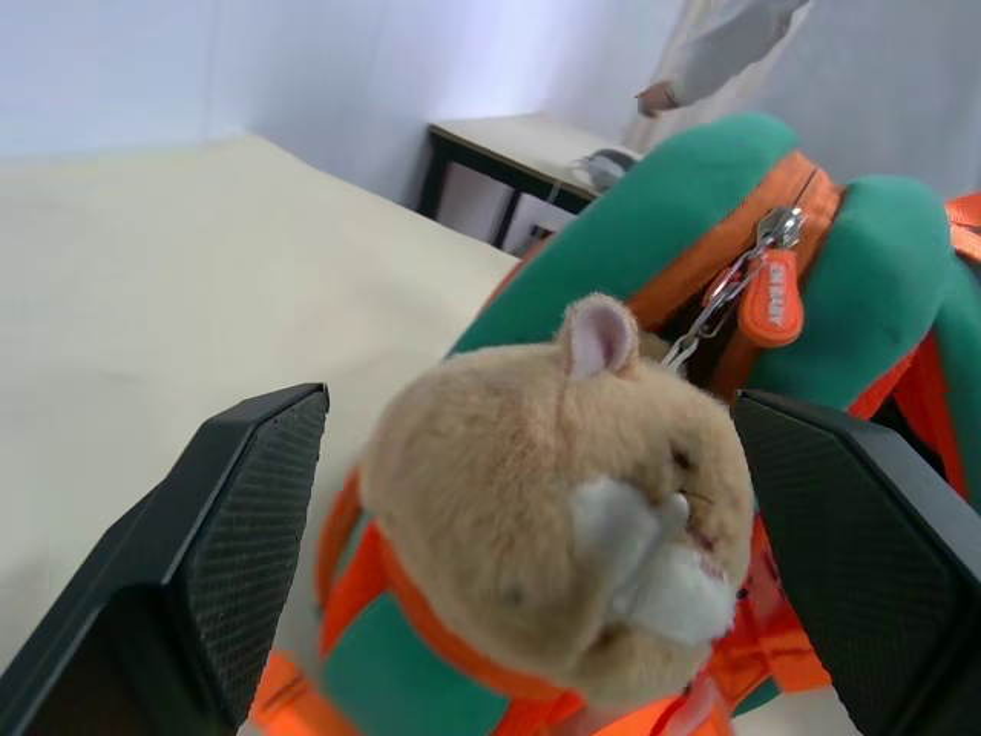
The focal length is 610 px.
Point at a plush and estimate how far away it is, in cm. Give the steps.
Pixel: (557, 489)
Endpoints: (452, 631), (694, 388)
Size in the image = √((694 − 452)² + (631 − 388)²) = 343 px
Physical size ≈ 6.6 cm
Distance = focal length × physical size ÷ size in the image = 610 × 6.6 ÷ 343 = 11.7 cm
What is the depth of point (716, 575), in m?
0.106
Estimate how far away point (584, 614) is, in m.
0.105
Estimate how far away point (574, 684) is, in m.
0.109
